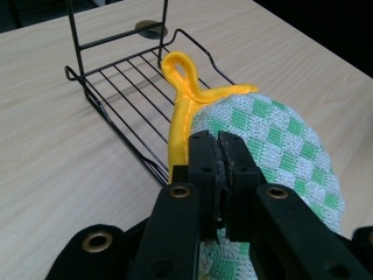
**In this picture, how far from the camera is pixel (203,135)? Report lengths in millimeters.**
108

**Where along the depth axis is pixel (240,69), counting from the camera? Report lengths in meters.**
0.373

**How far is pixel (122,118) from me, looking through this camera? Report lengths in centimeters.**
28.1

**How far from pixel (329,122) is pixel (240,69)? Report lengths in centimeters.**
14.5

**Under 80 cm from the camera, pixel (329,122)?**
yes

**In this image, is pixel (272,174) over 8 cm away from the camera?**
yes

